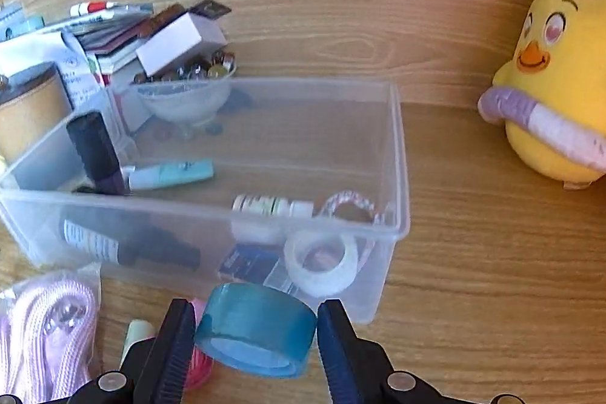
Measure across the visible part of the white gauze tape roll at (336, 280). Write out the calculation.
Physical size ≈ 3.4 cm
Edge pixels: (285, 265), (357, 265)
Size in the image = 357 - 285 = 72 px
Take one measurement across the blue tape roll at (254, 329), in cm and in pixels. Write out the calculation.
Physical size ≈ 3.4 cm
Edge pixels: (204, 311), (309, 347)
Size in the image = √((309 - 204)² + (347 - 311)²) = 111 px
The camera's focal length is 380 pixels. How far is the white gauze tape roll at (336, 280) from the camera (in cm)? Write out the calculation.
Distance from the camera = focal length · physical size / size in the image = 380 · 3.4 / 72 = 17.9 cm
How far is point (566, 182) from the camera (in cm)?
24.4
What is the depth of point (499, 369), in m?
0.154
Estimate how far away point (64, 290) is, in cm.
20.1
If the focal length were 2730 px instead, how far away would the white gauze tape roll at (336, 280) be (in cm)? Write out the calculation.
Distance from the camera = focal length · physical size / size in the image = 2730 · 3.4 / 72 = 128.9 cm
